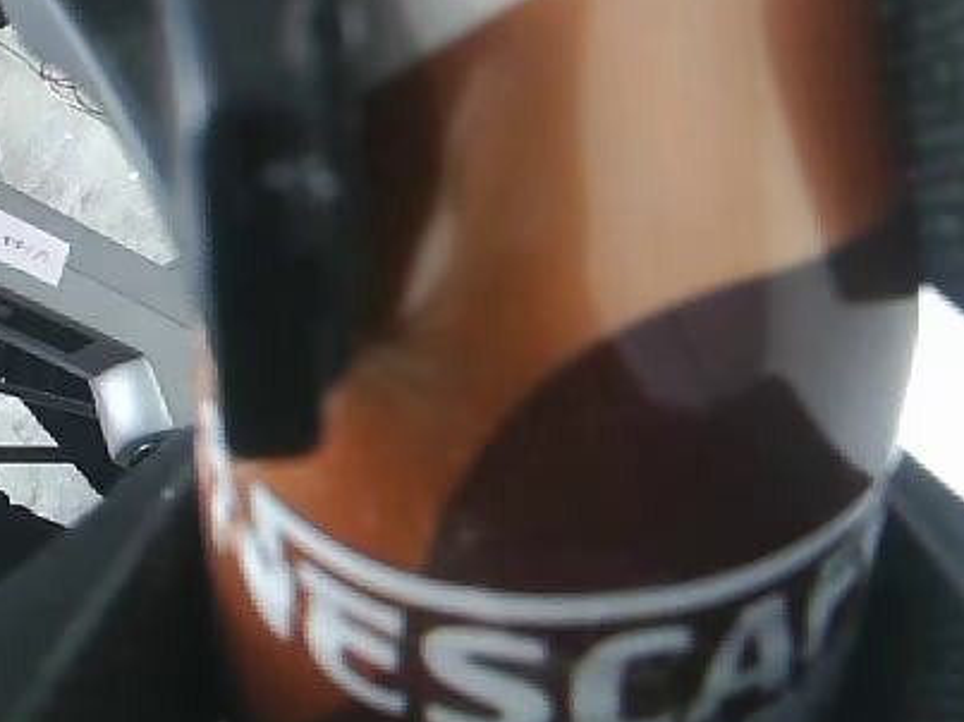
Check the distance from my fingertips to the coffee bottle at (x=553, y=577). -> Around 44 millimeters to the coffee bottle at (x=553, y=577).
